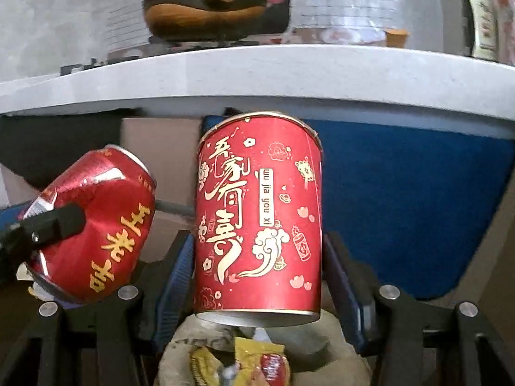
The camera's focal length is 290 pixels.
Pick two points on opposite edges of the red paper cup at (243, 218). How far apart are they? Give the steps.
Real size ≈ 5.2 cm
Edge pixels: (195, 218), (322, 220)
Size in pixels = sqrt((322 - 195)^2 + (220 - 218)^2) = 127 px
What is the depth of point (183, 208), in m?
0.413
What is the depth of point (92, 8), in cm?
101.5
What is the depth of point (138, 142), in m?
0.400
